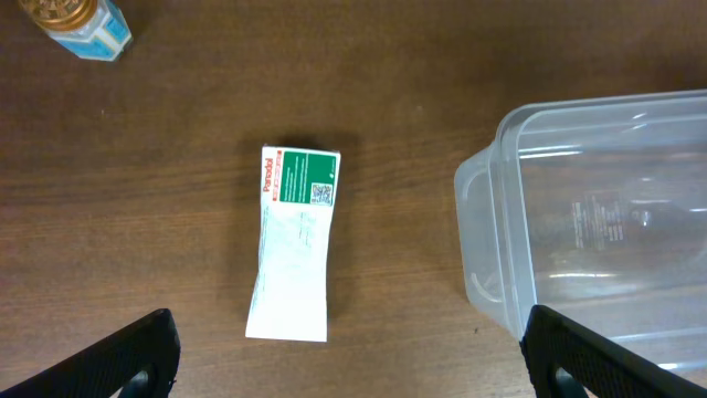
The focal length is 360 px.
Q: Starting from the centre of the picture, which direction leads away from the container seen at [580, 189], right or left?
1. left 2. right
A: 1.
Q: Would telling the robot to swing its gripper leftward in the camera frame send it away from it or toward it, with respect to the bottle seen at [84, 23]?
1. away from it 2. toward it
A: 2.
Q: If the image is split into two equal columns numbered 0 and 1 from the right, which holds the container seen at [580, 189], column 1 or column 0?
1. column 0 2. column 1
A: 1.
